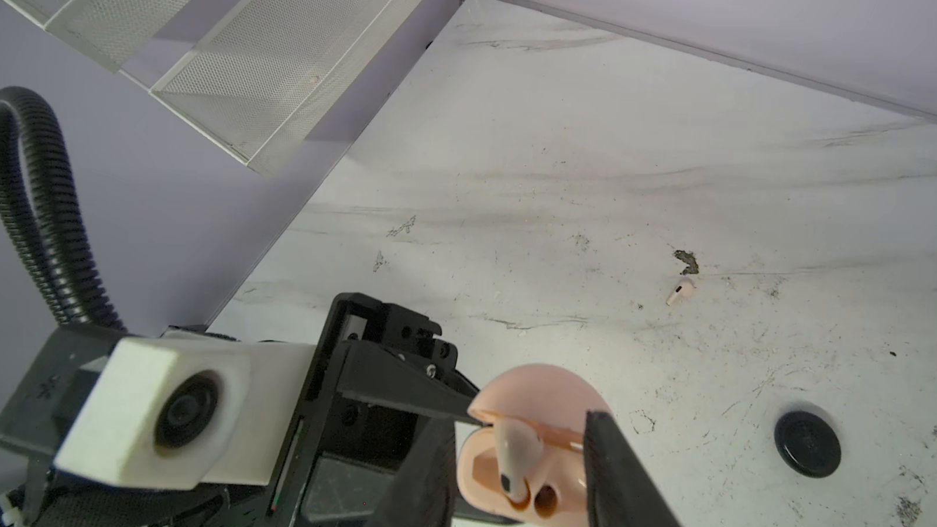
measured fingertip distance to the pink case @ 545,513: 0.037 m
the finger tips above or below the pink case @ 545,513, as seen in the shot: above
